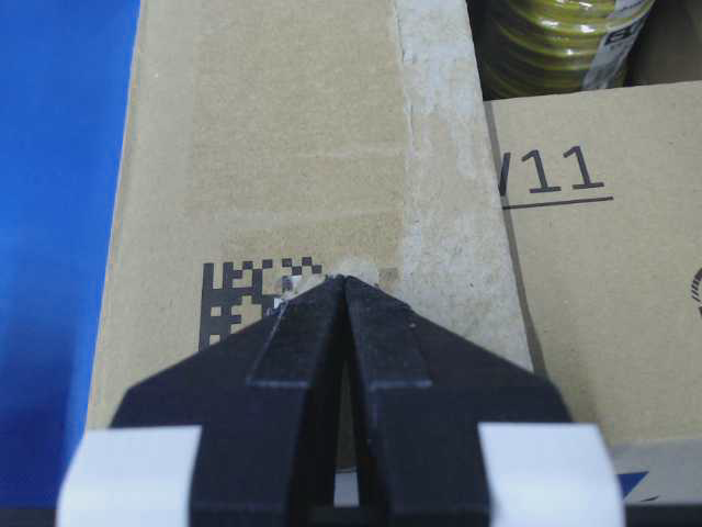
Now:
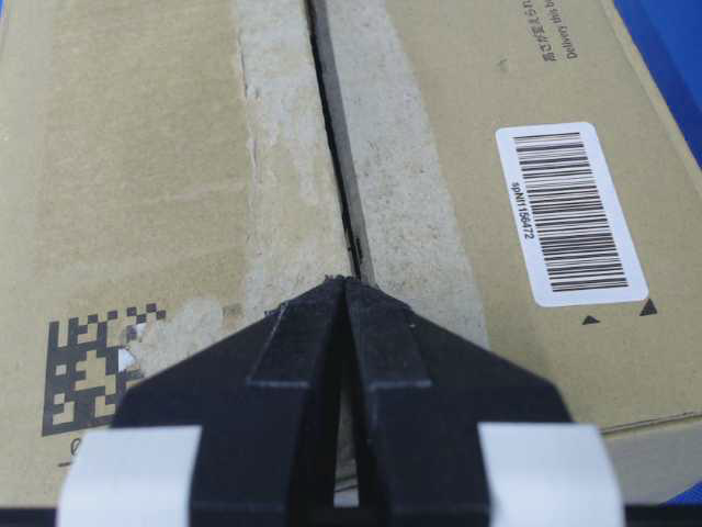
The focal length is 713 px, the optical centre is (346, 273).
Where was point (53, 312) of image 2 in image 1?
[207, 253]
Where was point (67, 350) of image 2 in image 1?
[222, 293]
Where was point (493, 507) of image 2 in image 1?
on the gripper
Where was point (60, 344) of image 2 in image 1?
[215, 286]
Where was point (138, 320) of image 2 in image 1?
[294, 271]
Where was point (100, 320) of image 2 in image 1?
[255, 267]
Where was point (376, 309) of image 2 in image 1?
on the gripper
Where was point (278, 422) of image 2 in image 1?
on the gripper
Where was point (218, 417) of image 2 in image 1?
on the gripper
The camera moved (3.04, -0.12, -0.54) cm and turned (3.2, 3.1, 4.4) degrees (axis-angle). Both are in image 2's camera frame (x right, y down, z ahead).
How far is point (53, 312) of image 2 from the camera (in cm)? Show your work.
In image 1: (207, 253)
Lens distortion: small
Without the rotation = (207, 253) rotated by (-3.2, -3.1, -4.4) degrees = (167, 305)
Disparity in x = 167 - 53 = 114 px
Pixels from centre = 167 - 346 = -179 px
Depth = (focal length * move right - pixels from centre * move ahead) / disparity = (713 * 3.04 - (-179) * (-0.54)) / 114 = (2167.52 - 96.66) / 114 = 2070.86 / 114 = 18.2 cm
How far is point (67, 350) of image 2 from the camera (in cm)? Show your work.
In image 1: (222, 293)
Lens distortion: small
Without the rotation = (222, 293) rotated by (-3.2, -3.1, -4.4) degrees = (185, 344)
Disparity in x = 185 - 67 = 118 px
Pixels from centre = 185 - 346 = -161 px
Depth = (focal length * move right - pixels from centre * move ahead) / disparity = (713 * 3.04 - (-161) * (-0.54)) / 118 = (2167.52 - 86.94) / 118 = 2080.58 / 118 = 17.6 cm
